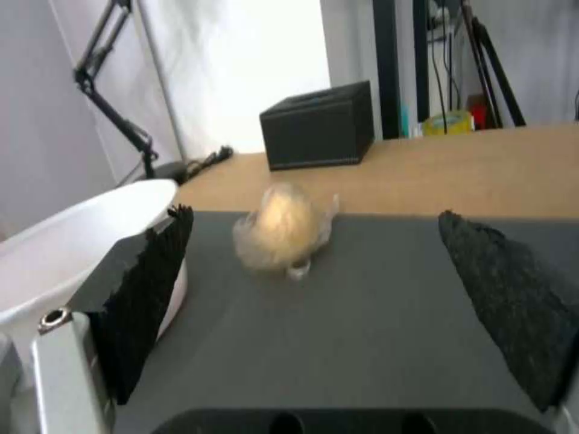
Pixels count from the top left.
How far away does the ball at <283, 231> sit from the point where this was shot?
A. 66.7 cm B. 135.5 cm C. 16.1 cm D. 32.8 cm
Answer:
D.
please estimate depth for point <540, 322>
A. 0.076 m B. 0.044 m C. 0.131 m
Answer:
A.
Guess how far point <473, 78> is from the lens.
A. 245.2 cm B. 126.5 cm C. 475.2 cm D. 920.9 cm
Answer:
A.
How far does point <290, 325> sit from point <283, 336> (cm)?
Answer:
1.1 cm
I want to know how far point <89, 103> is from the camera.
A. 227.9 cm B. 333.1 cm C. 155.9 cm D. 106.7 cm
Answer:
D.
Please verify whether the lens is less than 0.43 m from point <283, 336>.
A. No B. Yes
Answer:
B.
